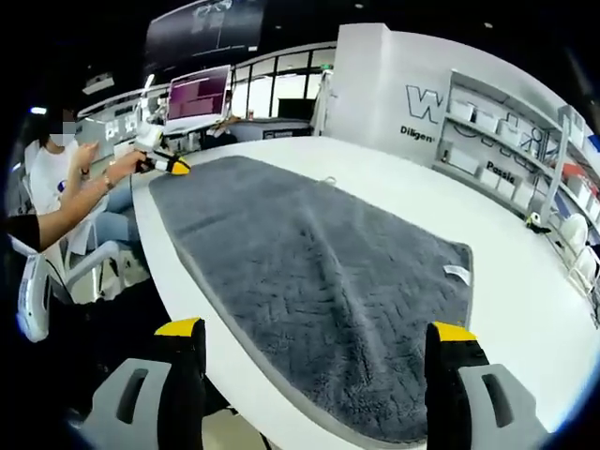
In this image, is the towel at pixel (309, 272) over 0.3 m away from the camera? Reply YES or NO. NO
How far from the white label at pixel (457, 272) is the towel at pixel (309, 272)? 0.22 m
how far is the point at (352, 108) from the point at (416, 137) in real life 0.97 m
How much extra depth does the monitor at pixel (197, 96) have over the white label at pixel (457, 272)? 0.36 m
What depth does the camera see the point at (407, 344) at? 0.15 m
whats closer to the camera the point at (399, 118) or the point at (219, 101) the point at (219, 101)
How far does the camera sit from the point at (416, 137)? 2.16 m
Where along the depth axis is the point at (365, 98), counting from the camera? 2.18 m
